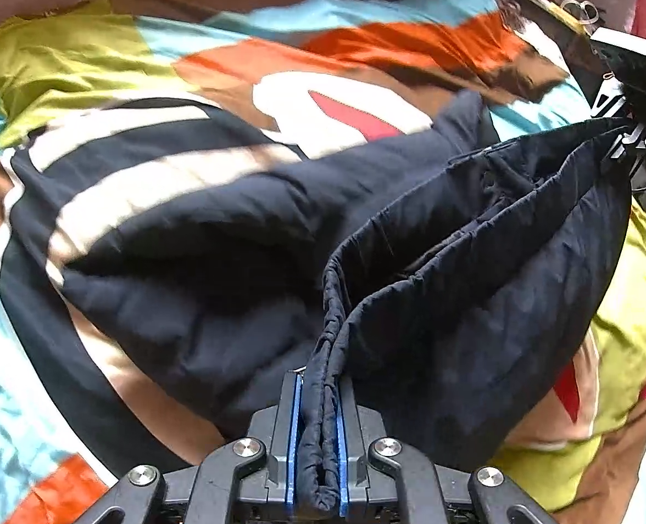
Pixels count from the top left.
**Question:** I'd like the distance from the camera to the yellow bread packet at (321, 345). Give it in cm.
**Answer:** Can't see any yellow bread packet.

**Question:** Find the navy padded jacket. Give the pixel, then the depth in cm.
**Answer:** (212, 255), 21.3 cm

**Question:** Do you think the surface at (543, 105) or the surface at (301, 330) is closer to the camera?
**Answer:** The surface at (301, 330).

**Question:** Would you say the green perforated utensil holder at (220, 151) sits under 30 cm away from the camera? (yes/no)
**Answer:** Green perforated utensil holder not visible.

